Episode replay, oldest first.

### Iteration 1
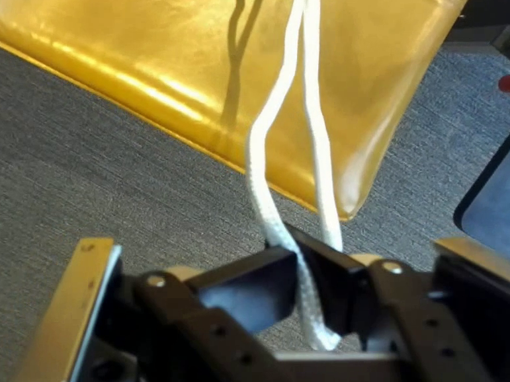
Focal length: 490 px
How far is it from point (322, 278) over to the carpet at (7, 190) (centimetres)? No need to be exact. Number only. 132

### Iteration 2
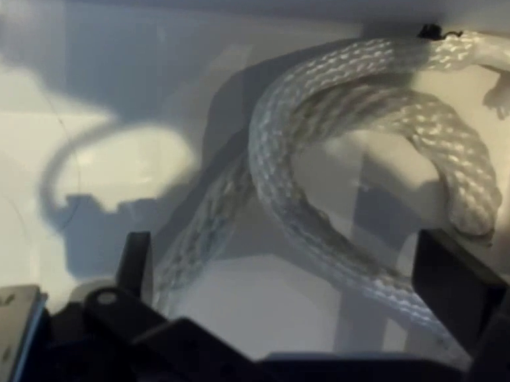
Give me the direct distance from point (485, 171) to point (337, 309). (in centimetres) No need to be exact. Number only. 9
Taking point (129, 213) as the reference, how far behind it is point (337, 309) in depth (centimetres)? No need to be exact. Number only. 3
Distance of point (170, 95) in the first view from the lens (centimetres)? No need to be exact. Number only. 45
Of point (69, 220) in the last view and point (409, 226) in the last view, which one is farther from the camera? point (409, 226) in the last view
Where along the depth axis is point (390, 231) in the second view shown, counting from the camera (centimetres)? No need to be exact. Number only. 22
